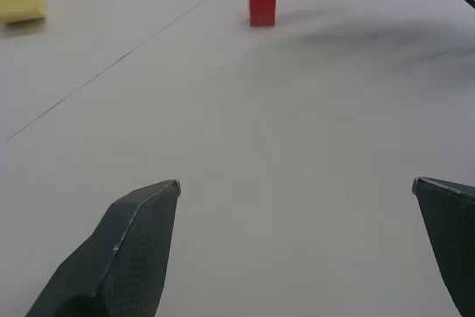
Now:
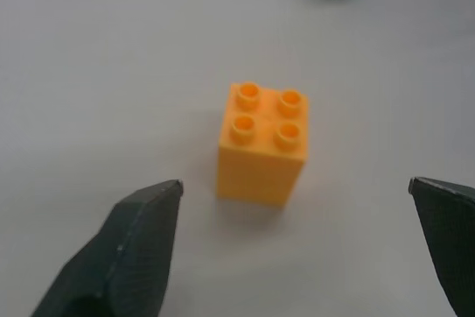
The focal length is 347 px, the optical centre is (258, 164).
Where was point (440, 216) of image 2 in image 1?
on the gripper
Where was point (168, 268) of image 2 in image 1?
on the gripper
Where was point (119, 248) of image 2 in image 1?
on the gripper
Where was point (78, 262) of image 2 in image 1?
on the gripper
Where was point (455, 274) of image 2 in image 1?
on the gripper
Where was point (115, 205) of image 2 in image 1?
on the gripper
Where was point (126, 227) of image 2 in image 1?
on the gripper
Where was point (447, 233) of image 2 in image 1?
on the gripper
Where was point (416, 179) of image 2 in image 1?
on the gripper
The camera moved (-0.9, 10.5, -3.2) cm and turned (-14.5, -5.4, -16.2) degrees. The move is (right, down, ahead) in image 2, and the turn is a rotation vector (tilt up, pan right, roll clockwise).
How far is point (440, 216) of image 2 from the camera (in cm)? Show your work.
Match in image 1: it moves with the camera, so can't triangulate
Depth ≈ 8.4 cm
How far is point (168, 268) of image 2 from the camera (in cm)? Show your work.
Match in image 1: it moves with the camera, so can't triangulate
Depth ≈ 8.5 cm
